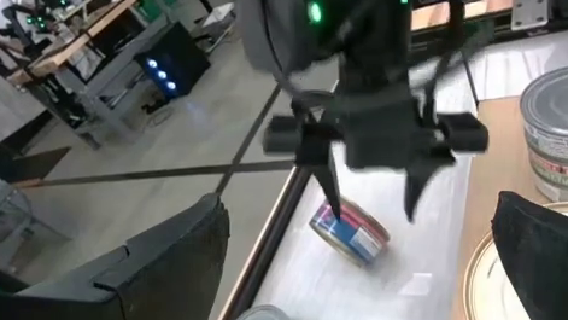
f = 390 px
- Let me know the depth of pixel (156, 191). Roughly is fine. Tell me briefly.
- The depth is 9 ft.
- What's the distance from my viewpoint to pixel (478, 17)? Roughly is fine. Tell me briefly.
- Around 2 ft.
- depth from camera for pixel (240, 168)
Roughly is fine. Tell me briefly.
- Depth: 8 ft.
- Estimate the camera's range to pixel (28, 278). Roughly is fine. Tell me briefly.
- It's roughly 9 ft from the lens.
